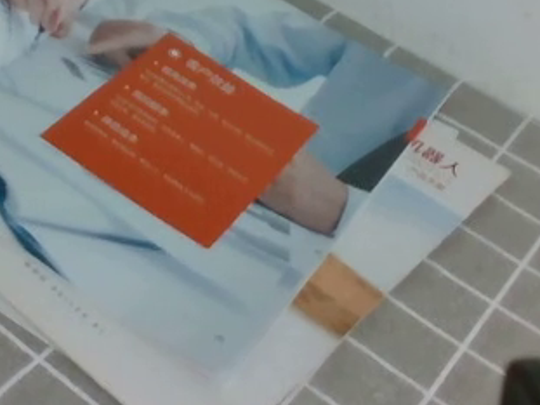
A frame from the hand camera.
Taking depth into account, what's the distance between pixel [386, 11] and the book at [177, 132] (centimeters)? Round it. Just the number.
20
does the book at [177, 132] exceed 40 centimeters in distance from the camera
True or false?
True
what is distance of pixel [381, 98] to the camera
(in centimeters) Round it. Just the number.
64
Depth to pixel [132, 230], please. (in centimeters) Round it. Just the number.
51
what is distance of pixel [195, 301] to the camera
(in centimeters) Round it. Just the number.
49
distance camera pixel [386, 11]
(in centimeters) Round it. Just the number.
69
